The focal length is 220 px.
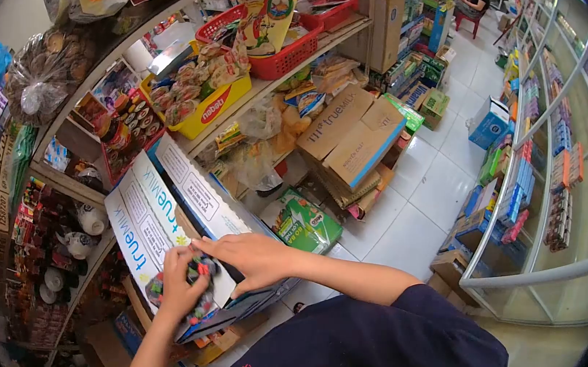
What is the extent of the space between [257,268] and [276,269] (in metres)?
0.025

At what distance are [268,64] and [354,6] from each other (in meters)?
0.544

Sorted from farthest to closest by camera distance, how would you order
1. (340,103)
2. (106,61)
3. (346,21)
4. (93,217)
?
1. (340,103)
2. (346,21)
3. (93,217)
4. (106,61)

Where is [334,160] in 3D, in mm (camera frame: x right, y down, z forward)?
(158, -91, 873)

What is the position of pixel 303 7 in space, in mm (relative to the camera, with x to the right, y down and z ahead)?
(49, -769, 754)

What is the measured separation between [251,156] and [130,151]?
0.506 meters

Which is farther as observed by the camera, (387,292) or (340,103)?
(340,103)

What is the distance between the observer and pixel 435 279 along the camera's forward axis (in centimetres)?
105.3

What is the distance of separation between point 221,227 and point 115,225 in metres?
0.285

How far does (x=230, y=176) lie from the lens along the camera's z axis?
0.941 meters

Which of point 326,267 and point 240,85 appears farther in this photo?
point 240,85

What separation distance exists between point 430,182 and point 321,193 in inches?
29.51

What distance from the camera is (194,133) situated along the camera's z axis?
58.1 cm

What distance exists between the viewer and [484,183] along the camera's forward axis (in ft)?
3.273

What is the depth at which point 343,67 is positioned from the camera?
929 millimetres

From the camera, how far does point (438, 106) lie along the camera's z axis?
4.144 feet

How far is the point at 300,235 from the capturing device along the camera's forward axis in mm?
1124

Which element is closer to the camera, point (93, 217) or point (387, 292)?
point (387, 292)

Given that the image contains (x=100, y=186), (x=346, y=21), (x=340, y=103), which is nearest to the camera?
(x=100, y=186)

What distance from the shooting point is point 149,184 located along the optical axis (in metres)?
0.406

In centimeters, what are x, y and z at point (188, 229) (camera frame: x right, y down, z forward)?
(-18.2, 8.1, 34.9)

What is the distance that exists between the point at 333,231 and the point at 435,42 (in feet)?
5.002

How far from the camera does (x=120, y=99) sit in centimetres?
57.5
